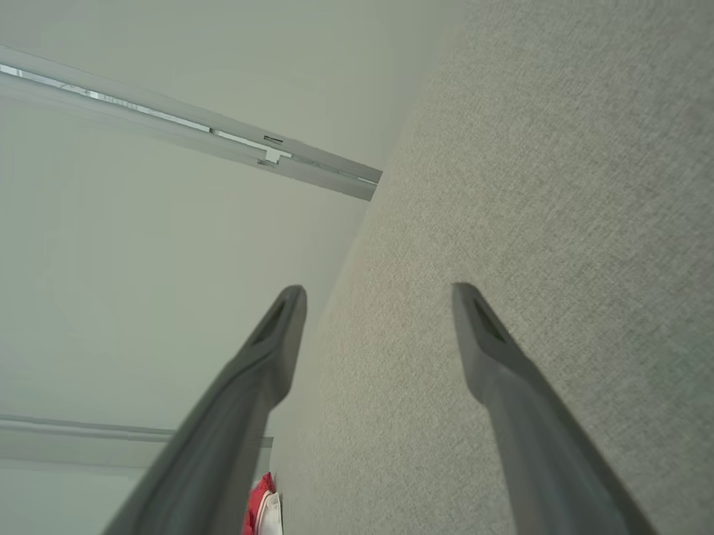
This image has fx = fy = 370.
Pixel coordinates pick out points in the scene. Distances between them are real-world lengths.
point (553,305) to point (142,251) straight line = 82.0 centimetres
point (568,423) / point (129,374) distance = 111.9 centimetres
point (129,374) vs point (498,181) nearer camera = point (498,181)
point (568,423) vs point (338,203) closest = point (568,423)
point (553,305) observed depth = 15.9 centimetres
